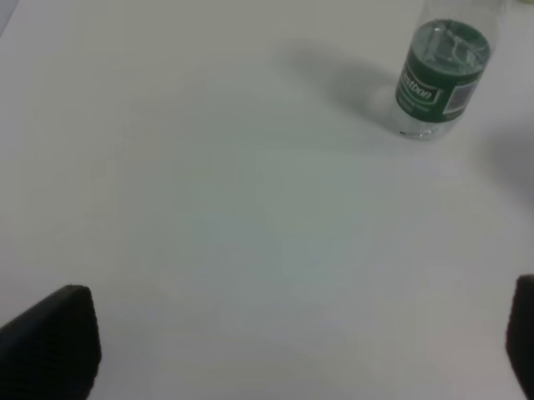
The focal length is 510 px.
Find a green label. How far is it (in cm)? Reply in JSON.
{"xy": [436, 87], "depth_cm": 36.6}
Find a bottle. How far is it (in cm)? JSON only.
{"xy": [456, 32], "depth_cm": 34.0}
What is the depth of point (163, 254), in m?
0.35
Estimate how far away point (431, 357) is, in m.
0.31
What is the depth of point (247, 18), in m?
0.52
